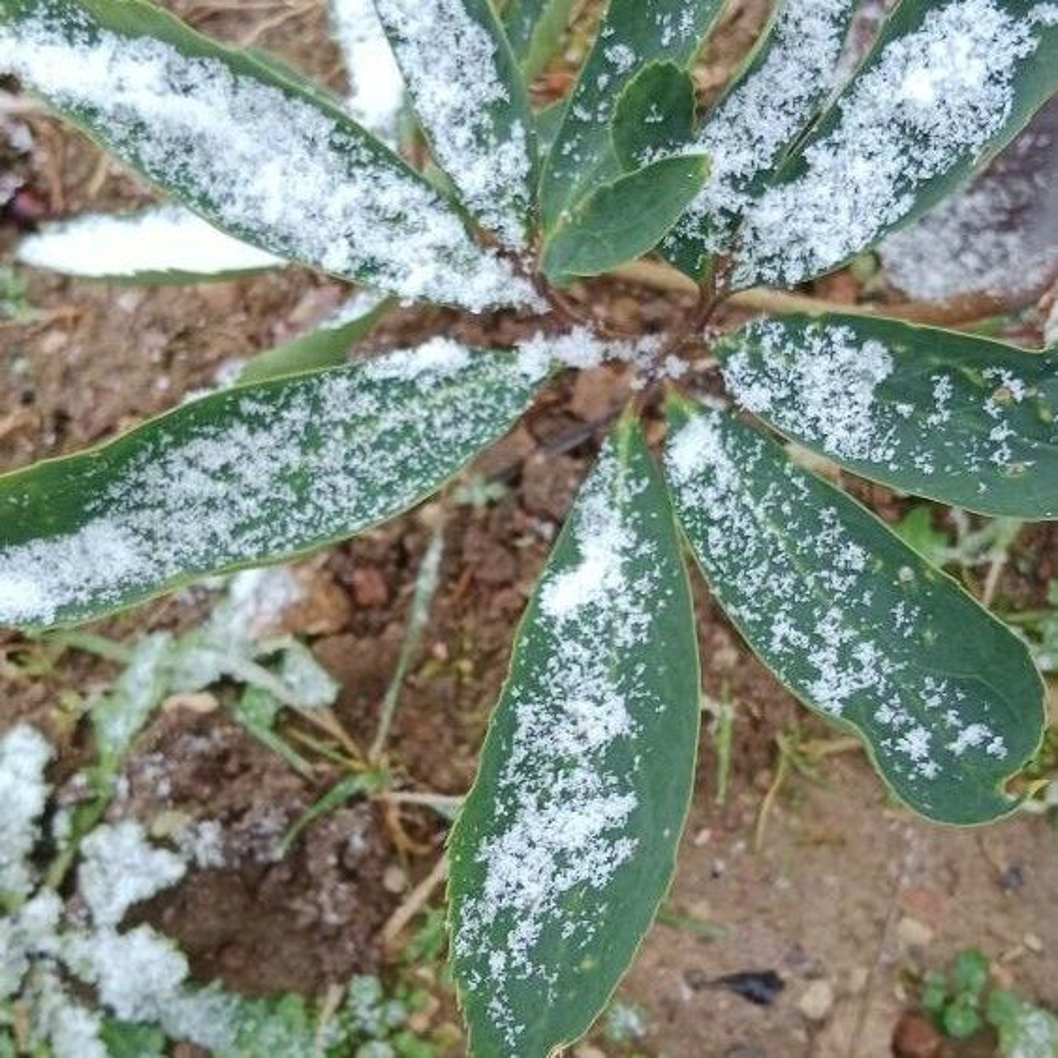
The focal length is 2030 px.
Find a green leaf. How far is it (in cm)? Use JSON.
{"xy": [579, 771], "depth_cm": 30.4}
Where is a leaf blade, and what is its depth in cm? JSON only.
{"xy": [855, 621], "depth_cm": 30.2}
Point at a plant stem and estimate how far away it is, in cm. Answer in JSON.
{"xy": [410, 636], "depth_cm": 39.2}
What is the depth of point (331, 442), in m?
0.311
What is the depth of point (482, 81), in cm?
30.7
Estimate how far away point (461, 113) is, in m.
0.309
